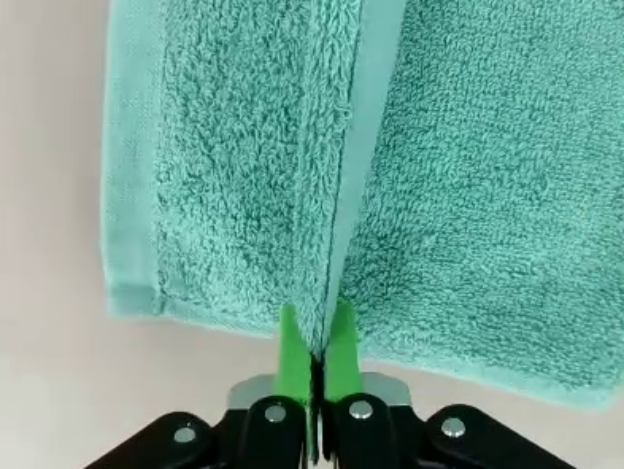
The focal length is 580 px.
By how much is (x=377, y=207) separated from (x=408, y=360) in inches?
2.04

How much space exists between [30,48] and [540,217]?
15.6cm

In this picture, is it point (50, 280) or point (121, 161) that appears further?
point (50, 280)

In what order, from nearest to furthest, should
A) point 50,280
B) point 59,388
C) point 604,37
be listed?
point 604,37
point 50,280
point 59,388

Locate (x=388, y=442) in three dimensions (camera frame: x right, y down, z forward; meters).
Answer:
(0.013, 0.036, 0.096)

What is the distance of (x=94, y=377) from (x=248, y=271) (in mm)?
81

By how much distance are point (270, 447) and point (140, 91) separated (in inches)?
4.04

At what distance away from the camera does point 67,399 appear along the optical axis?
20.6 cm

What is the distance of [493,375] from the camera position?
176 mm

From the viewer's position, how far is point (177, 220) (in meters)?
0.165

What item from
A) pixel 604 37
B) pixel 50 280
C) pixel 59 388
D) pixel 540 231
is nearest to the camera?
pixel 604 37

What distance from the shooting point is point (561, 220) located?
0.505ft

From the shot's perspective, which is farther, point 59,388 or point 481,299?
point 59,388

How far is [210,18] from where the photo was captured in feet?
0.462

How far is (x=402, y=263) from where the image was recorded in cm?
16.4

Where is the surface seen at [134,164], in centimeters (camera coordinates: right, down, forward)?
(-5.1, -2.0, 16.0)

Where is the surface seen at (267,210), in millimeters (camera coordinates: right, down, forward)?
(-12, -7, 161)

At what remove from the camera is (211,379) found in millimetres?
194

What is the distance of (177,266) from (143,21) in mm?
72

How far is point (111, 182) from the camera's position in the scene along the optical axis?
0.163 m

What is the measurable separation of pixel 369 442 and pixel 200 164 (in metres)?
0.092

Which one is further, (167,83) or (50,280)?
(50,280)

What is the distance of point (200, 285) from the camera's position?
17.3cm
